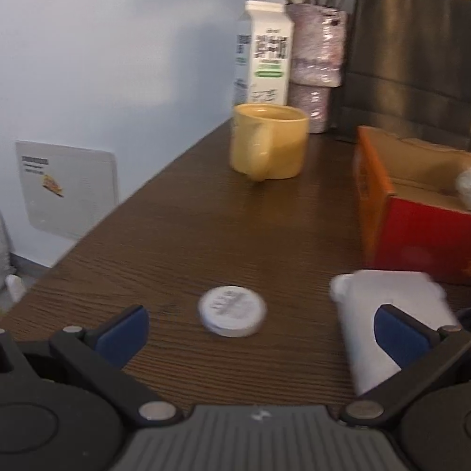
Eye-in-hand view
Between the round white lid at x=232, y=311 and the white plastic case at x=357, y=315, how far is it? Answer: about 7.9cm
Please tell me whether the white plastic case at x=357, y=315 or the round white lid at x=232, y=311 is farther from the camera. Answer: the round white lid
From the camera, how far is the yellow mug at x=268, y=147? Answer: about 37.4cm
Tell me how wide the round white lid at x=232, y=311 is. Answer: about 4.4cm
